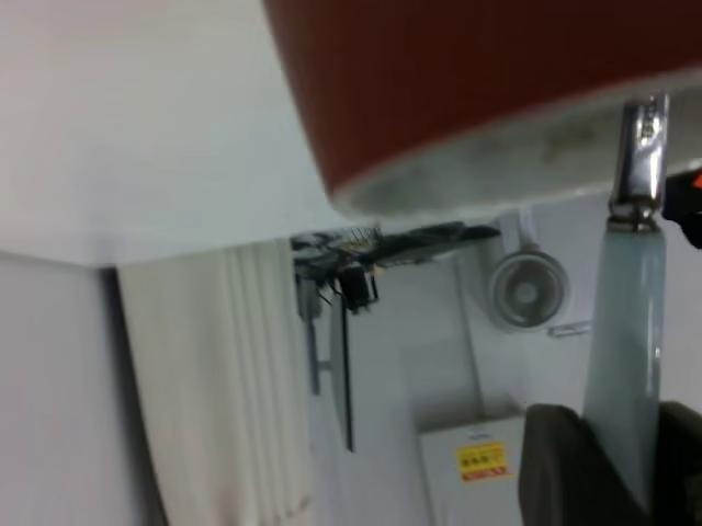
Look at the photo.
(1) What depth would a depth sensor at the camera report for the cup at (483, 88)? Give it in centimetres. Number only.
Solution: 7
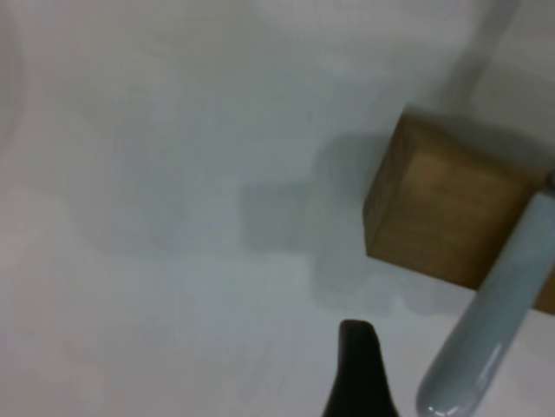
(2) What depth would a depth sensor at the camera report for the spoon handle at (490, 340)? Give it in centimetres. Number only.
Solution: 13
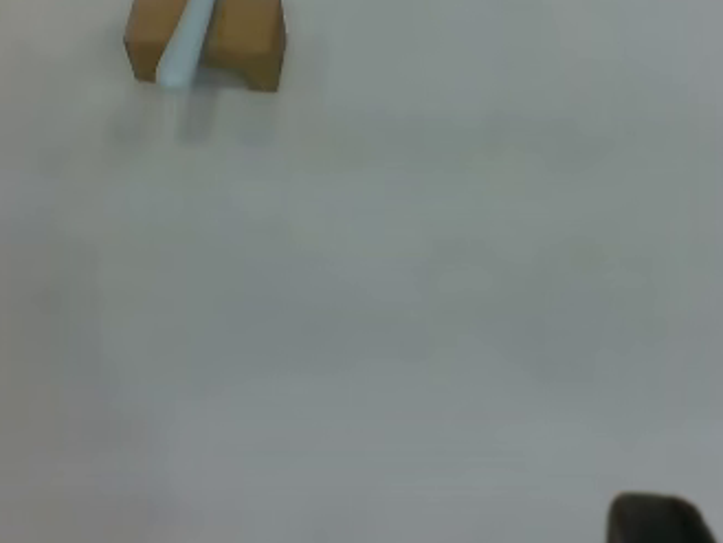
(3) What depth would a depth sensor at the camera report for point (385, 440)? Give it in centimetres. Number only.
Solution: 52
